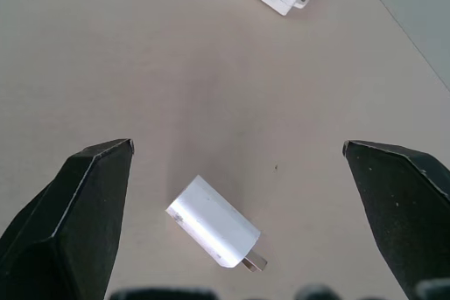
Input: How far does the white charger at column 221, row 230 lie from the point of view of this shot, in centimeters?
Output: About 17.9 centimeters from the camera.
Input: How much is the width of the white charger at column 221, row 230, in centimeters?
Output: Somewhere near 2.7 centimeters.
